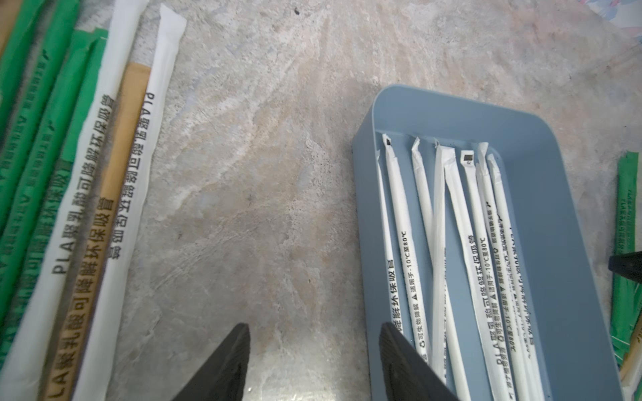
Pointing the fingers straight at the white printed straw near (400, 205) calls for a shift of 6.0 cm right and 1.2 cm up.
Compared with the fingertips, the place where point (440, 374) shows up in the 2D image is lower.
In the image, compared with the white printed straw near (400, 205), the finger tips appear lower.
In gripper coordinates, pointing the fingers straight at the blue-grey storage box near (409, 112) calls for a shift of 6.9 cm right and 6.9 cm up.
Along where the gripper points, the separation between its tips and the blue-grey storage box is 11.6 cm.
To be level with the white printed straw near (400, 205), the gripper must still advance 8.4 cm.
